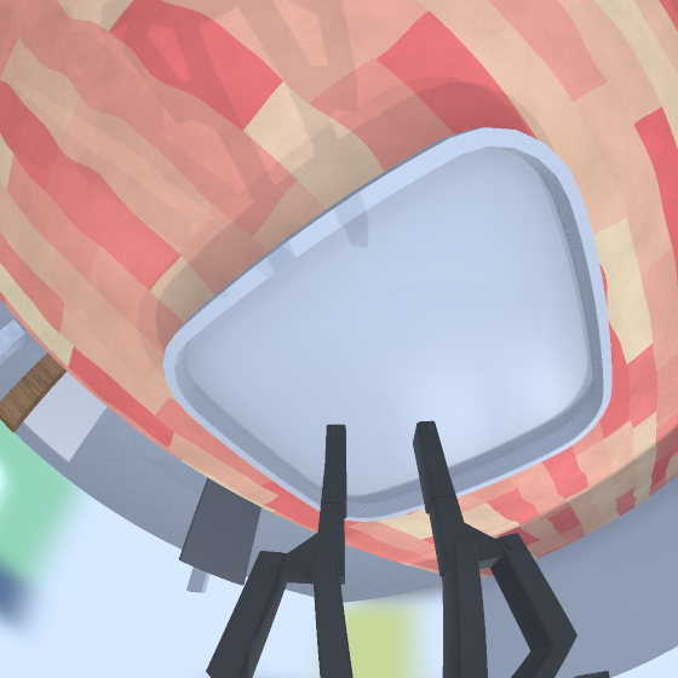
Prompt: How far is the spot at pixel (558, 270) from where the picture was taken, in cm? Digits only.
Response: 13.5

Prompt: Can you tell how far the spot at pixel (130, 418) is from the camera, in cm? Digits only.
Response: 22.6

Prompt: Based on this photo, what's the distance between the spot at pixel (569, 516) and the tray at (412, 329), in cm? Digits only.
Response: 39.9

Prompt: Who's farther from the camera here, the spot at pixel (442, 285) or the spot at pixel (569, 516)?
Response: spot at pixel (569, 516)

Prompt: Depth-wise, which is further back, the tray at (412, 329) or the spot at pixel (404, 127)?
Response: tray at (412, 329)

